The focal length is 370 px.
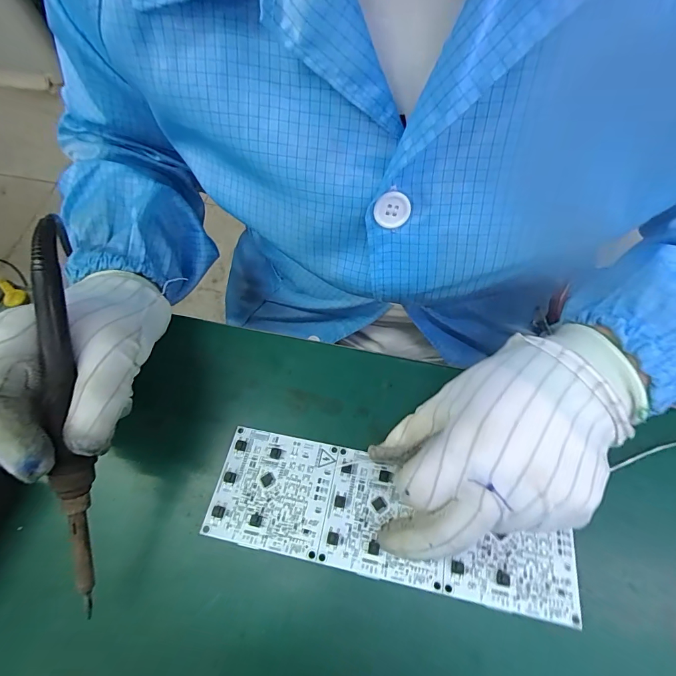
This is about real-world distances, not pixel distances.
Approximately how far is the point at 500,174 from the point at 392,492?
0.186 meters

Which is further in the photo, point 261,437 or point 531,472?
point 261,437

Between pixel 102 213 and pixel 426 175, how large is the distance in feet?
0.731

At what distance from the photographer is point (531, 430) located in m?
0.176

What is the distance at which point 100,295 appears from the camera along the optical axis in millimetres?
224

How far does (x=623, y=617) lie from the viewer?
0.201 m

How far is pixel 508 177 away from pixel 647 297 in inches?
3.68

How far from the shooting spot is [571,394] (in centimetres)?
18.6

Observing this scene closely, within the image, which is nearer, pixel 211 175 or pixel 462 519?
pixel 462 519

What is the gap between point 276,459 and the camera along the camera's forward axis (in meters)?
0.242

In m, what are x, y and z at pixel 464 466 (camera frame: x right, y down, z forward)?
(0.059, 0.059, 0.174)

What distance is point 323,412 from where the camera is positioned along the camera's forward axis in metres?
0.256

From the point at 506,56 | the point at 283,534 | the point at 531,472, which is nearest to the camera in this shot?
the point at 506,56

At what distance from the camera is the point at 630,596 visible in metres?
0.203

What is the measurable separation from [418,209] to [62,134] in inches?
12.98

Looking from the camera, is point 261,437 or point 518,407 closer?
point 518,407

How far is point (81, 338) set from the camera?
0.649 ft

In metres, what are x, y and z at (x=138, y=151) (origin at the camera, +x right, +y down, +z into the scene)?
(-0.170, -0.159, 0.320)

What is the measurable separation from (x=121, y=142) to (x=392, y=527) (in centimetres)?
36.0

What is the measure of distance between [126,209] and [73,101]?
0.105m

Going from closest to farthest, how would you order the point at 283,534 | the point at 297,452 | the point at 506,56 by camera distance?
the point at 506,56
the point at 283,534
the point at 297,452

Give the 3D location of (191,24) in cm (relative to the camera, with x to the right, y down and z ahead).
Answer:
(-7.1, -15.1, 18.0)

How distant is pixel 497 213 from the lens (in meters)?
0.192
